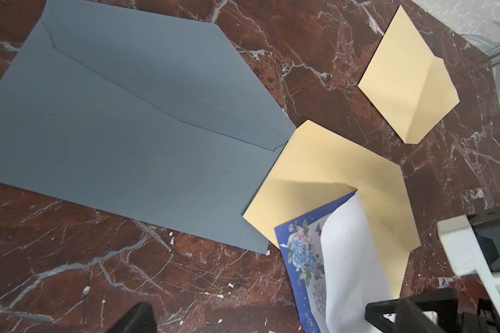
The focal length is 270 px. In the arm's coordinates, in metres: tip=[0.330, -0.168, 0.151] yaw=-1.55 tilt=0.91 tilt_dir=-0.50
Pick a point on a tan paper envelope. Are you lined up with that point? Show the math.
Tan paper envelope: pixel (330, 169)
Spot straight below the gripper: (179, 279)
Error right in the image ≈ 0.158 m
Error up in the image ≈ 0.102 m
Image right, in the arm's axes = (cos(yaw), sin(yaw)) = (cos(-1.55), sin(-1.55)) = (0.021, -1.000)
Image up, in the arm's axes = (-sin(yaw), cos(yaw)) = (1.000, 0.021)
Move = error right × image right + error up × image up = 0.158 × (0.021, -1.000) + 0.102 × (1.000, 0.021) = (0.105, -0.156) m
Target = tip + move = (0.330, -0.168) + (0.105, -0.156) = (0.435, -0.324) m
Length of the move = √(0.105² + (-0.156)²) = 0.188 m
Lined up (within 0.02 m)? 0.188 ≥ 0.02, so no
